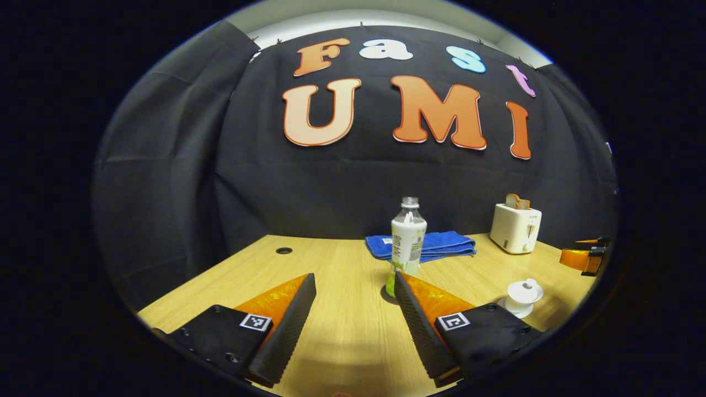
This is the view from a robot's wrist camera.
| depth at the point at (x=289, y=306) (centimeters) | 8.8 |
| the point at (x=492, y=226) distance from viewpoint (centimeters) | 51.1 |
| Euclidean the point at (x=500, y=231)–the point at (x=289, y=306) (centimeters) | 64.0 |
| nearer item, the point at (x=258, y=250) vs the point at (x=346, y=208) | point at (x=258, y=250) |
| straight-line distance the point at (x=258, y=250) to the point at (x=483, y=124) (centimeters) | 96.3 |
